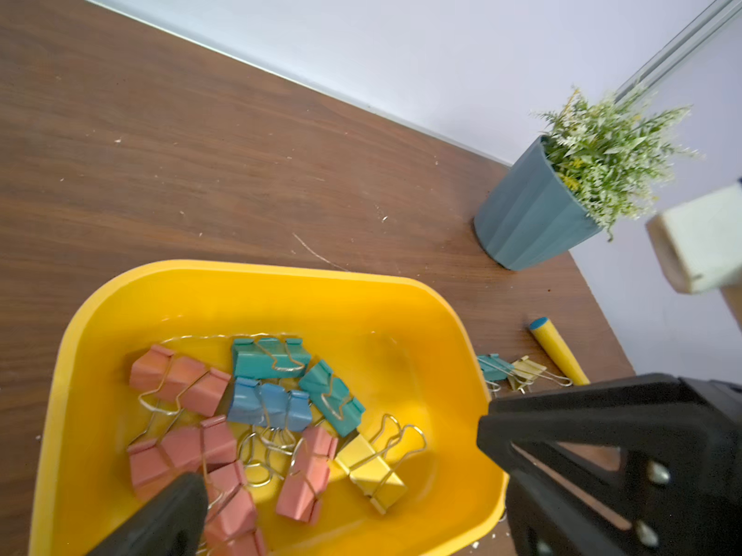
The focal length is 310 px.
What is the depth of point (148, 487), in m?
0.165
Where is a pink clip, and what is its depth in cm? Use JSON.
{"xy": [219, 443], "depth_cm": 18.7}
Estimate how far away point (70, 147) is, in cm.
23.7
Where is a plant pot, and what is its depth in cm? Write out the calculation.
Pixel: (532, 221)
Edge pixels: (503, 179), (553, 256)
Size in the image = sqrt((553 - 503)^2 + (256 - 179)^2) = 92 px
True size ≈ 11.3 cm
Distance from the camera = focal length * true size / size in the image = 310 * 11.3 / 92 = 38.1 cm
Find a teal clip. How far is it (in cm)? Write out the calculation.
Pixel: (265, 357)
Edge pixels: (232, 359), (310, 355)
Size in the image = sqrt((310 - 232)^2 + (359 - 355)^2) = 78 px
True size ≈ 5.4 cm
Distance from the camera = focal length * true size / size in the image = 310 * 5.4 / 78 = 21.5 cm
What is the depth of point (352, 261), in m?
0.321
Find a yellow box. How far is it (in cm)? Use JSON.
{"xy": [386, 331], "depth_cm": 29.1}
